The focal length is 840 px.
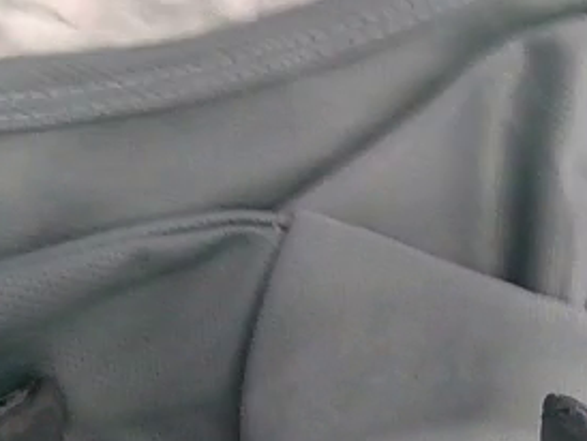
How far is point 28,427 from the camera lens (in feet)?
0.443

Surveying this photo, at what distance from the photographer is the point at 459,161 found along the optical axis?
17.6 centimetres

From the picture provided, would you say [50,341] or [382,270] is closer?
[50,341]

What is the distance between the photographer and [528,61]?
17.6 cm

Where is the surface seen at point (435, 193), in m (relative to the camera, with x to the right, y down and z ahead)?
(0.030, -0.005, 0.175)

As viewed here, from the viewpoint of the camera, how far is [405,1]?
0.549 feet

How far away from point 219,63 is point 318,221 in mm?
35

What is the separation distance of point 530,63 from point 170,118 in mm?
76

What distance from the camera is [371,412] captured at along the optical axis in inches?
6.71

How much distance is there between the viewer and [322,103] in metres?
0.166

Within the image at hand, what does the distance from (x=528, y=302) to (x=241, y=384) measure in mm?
64

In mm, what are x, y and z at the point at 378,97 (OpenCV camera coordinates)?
(17, -24, 170)

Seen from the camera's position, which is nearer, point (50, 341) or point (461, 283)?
point (50, 341)

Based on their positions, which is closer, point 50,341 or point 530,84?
point 50,341

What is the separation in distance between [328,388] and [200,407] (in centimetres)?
2.6

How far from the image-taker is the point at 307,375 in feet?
0.544

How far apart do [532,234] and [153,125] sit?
0.275ft

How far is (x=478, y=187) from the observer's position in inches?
7.02

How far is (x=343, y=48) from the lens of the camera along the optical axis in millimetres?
163

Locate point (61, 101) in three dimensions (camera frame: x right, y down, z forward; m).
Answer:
(-0.039, -0.019, 0.144)

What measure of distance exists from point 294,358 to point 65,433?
45 mm
